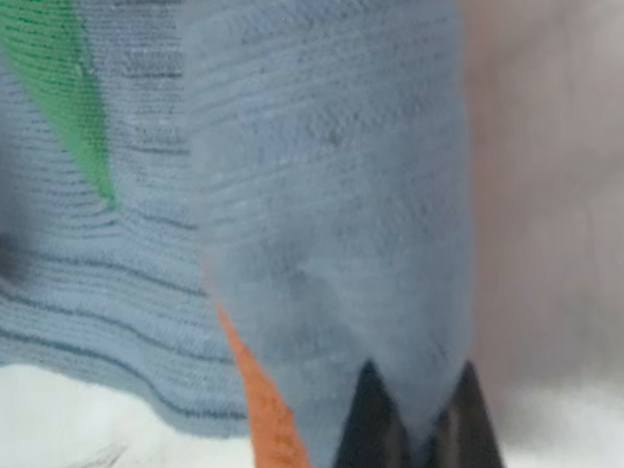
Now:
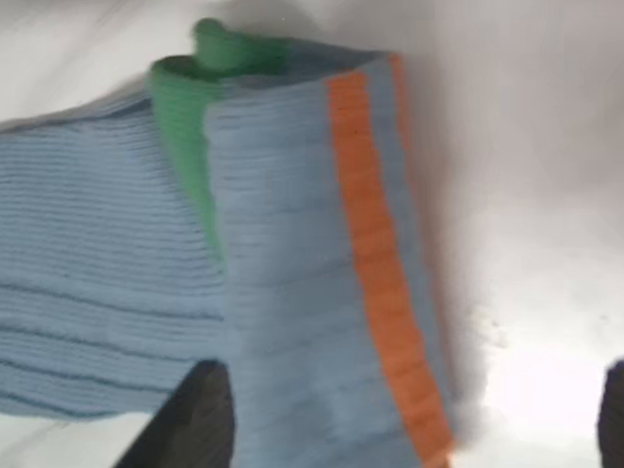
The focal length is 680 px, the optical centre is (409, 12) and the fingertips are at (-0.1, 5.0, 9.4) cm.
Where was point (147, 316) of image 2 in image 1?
[31, 258]
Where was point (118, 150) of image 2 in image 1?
out of view
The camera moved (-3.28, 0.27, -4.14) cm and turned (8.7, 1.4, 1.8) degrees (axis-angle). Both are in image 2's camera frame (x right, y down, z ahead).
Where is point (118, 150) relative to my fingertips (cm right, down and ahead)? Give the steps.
In image 1: out of view, so can't triangulate
Depth ≈ 19.9 cm
Right of the camera ≈ -8.5 cm
Down from the camera ≈ 3.8 cm
Offset = (right, down, depth) - fingertips = (-8.5, 3.8, 19.9) - (-0.1, 5.0, 9.4) = (-8.4, -1.2, 10.5) cm
Between the fingers? no
